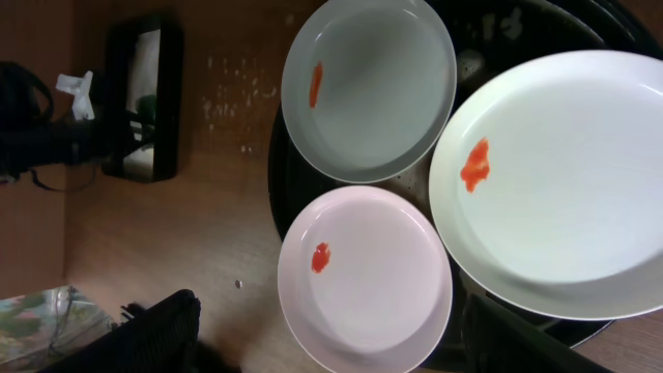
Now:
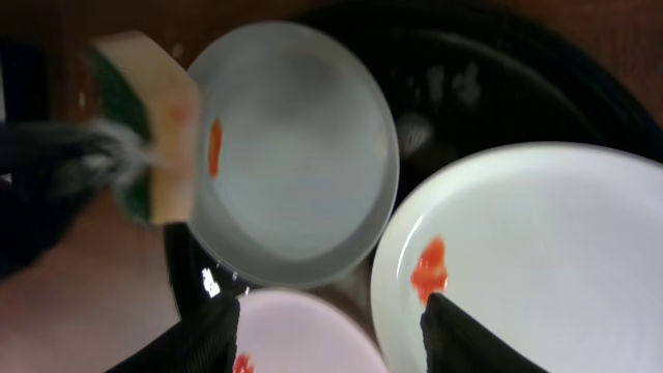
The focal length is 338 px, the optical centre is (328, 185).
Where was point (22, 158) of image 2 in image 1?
moved
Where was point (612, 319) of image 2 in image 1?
[617, 189]
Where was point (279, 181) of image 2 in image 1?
[362, 108]
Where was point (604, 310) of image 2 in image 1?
[611, 183]
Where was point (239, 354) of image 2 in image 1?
[319, 244]
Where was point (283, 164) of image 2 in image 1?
[366, 95]
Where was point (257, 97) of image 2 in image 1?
[351, 46]
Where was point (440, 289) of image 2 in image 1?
[483, 178]
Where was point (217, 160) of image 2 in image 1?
[316, 94]
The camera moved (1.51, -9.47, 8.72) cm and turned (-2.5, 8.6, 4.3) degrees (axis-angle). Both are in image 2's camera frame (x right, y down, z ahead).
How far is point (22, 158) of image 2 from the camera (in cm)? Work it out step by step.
Same point in image 1: it moved, so can't triangulate
Depth ~ 14.2 cm
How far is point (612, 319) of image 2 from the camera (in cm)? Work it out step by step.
Same point in image 1: (617, 189)
Lens distortion: small
Without the rotation = (617, 189) rotated by (2.5, -8.6, -4.3) degrees = (538, 157)
Shift in y = 157 - 319 = -162 px
Pixels from centre = 157 - 185 = -28 px
Depth = (focal length * move down - pixels from centre * move ahead) / shift = (338 * (-9.47) - (-28) * 8.72) / (-162) = (-3200.86 - (-244.16)) / (-162) = -2956.7 / (-162) = 18.3 cm
